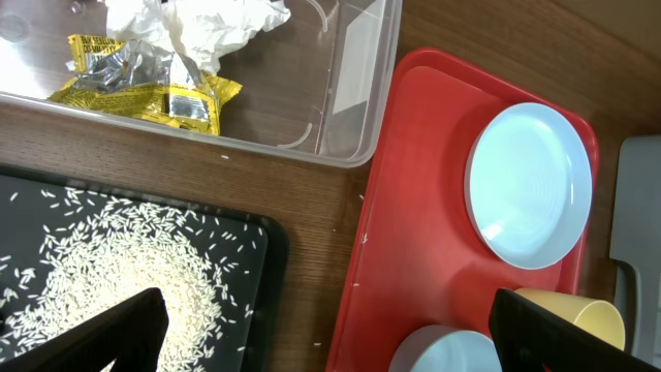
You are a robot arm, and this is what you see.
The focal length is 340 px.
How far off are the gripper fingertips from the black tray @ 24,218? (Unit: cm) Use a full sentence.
The black tray @ 24,218 sits 25.8 cm from the gripper's fingertips.
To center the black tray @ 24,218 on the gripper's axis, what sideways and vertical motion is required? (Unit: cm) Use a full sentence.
The alignment correction needed for the black tray @ 24,218 in the gripper's frame is 21.7 cm left and 5.1 cm down.
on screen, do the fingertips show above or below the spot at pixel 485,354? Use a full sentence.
The fingertips appear above the spot at pixel 485,354 in the shot.
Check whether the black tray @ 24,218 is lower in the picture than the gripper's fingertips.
No.
